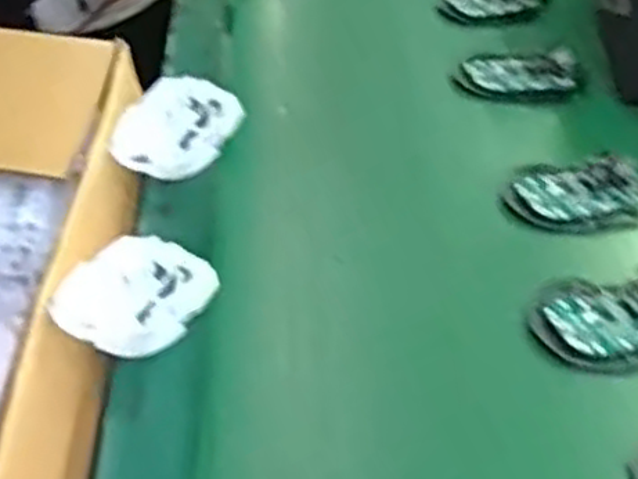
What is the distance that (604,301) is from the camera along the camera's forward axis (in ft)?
2.07

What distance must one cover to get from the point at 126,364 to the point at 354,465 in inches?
5.84

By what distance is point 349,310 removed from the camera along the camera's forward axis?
618 mm

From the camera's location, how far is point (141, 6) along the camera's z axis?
1.05 meters

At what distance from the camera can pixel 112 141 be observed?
62.7cm

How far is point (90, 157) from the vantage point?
61.3 centimetres

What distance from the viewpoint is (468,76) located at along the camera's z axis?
2.665ft

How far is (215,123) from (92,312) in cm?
21.5

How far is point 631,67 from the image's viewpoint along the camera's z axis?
33.05 inches

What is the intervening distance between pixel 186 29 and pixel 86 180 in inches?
11.21

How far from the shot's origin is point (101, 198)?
0.60m

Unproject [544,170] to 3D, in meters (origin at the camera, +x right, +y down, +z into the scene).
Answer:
(0.166, -0.055, 0.722)

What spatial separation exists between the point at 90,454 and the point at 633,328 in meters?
0.35

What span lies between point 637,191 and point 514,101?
0.13 metres

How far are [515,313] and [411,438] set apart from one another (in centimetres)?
11.4

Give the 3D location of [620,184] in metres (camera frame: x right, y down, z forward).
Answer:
(0.221, -0.045, 0.730)

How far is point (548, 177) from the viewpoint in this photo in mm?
718

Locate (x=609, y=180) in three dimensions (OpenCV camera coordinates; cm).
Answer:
(21.5, -4.8, 73.3)
